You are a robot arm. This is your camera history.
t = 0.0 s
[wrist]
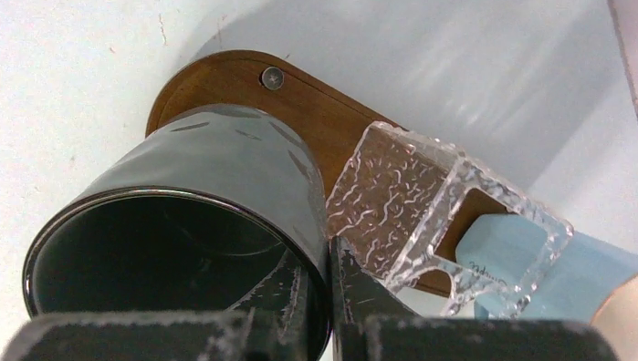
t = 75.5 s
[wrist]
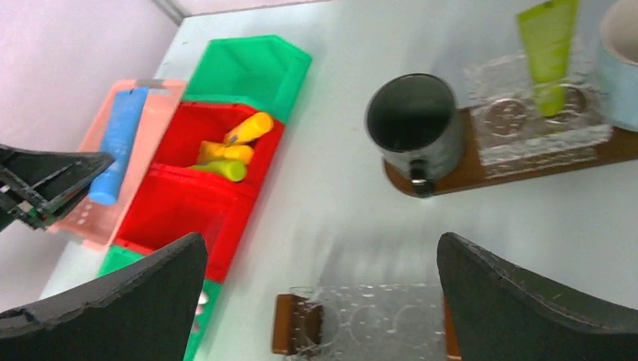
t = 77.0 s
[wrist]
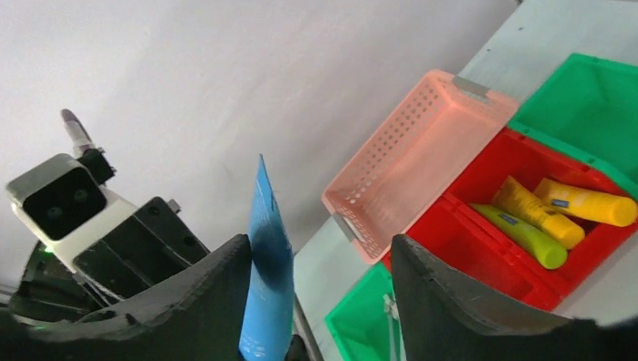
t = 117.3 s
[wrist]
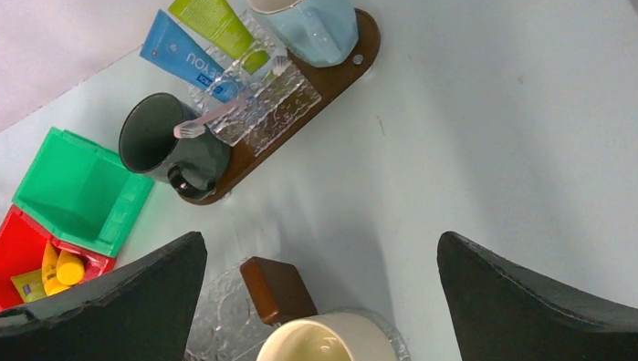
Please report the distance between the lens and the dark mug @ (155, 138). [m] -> roughly 0.452 meters
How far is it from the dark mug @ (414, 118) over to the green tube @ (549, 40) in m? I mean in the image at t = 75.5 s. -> roughly 0.158 meters
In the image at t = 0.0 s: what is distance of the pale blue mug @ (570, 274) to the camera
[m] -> roughly 0.211 meters
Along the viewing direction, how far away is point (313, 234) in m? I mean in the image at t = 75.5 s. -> roughly 0.510 meters
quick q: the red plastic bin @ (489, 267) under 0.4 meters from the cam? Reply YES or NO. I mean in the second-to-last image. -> NO
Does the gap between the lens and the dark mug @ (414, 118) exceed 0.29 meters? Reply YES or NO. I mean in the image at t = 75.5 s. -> YES
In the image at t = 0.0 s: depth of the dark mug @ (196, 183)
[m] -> roughly 0.100 meters
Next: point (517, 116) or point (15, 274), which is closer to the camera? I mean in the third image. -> point (517, 116)
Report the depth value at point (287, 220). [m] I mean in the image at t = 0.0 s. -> roughly 0.106 meters
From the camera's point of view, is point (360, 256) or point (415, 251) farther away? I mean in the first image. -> point (360, 256)
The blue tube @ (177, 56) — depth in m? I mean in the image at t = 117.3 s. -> roughly 0.364 meters
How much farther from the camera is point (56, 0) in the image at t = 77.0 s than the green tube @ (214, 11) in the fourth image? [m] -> 0.157 meters
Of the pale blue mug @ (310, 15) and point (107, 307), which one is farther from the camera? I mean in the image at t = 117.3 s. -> the pale blue mug @ (310, 15)
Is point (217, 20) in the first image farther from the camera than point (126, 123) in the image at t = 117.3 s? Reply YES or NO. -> NO
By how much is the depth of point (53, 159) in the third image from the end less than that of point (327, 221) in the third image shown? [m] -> 0.410 meters
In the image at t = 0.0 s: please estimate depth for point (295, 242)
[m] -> roughly 0.101 meters
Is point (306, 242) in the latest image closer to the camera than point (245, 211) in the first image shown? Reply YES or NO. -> NO
